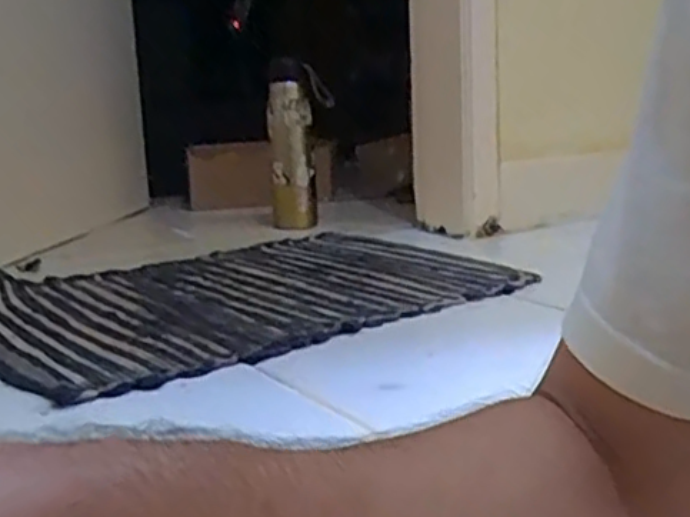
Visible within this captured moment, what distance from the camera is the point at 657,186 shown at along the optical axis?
0.284 m

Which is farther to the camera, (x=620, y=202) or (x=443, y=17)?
(x=443, y=17)

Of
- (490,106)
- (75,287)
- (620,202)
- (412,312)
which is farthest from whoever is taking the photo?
(490,106)

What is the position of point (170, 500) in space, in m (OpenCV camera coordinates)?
(-0.035, 0.048, 0.169)

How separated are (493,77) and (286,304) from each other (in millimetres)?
474

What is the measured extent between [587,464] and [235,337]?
0.467 meters

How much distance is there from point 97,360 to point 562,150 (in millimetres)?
763

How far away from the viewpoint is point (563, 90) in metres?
1.189

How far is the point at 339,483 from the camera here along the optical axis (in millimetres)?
218

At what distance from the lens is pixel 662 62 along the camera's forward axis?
0.960 feet

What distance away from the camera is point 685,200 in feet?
0.898

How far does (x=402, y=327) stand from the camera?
29.98 inches

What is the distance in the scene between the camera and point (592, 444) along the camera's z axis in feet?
0.946

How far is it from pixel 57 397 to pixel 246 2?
5.217 feet

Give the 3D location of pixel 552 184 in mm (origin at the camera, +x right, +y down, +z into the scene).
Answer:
(293, -104, 1199)

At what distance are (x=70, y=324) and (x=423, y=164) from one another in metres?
0.568

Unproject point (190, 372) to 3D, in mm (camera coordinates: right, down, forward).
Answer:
(-118, 87, 646)

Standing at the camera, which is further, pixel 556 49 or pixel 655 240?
pixel 556 49

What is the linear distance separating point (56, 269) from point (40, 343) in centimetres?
40.7

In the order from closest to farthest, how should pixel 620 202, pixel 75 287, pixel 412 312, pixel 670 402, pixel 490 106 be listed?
1. pixel 670 402
2. pixel 620 202
3. pixel 412 312
4. pixel 75 287
5. pixel 490 106

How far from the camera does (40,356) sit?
0.686 metres

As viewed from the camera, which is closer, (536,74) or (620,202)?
(620,202)

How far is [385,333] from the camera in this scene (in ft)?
2.457
